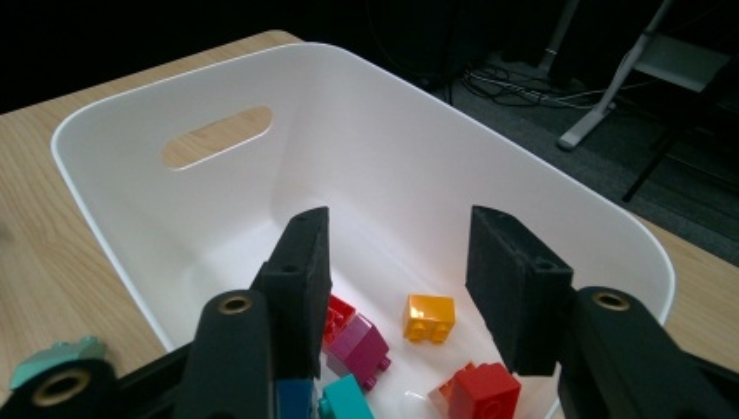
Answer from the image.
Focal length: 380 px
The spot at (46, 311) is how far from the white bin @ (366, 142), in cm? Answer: 26.0 cm.
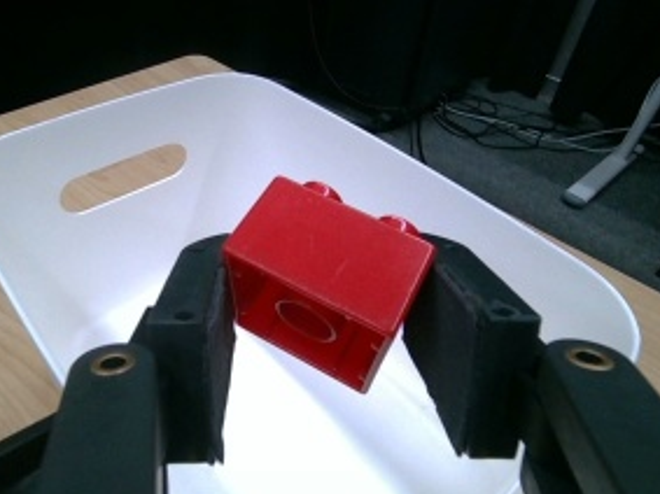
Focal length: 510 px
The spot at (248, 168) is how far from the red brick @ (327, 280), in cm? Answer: 25.8 cm.
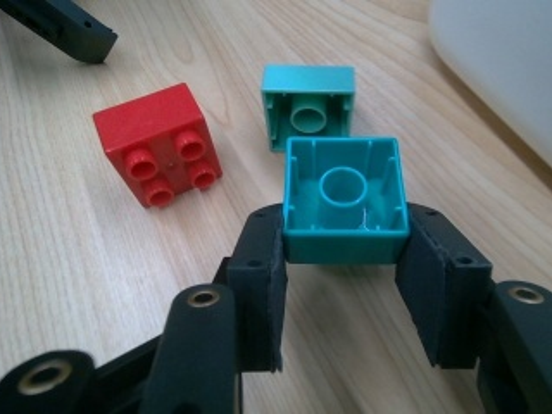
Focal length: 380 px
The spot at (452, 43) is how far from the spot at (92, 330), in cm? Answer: 16.8 cm.
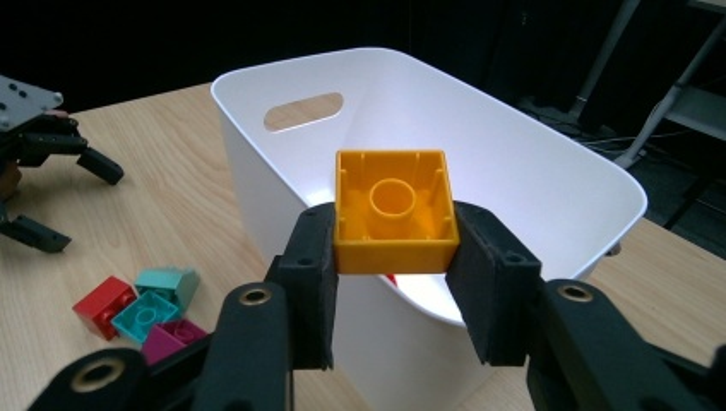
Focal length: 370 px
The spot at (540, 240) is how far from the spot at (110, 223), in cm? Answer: 38.1 cm.
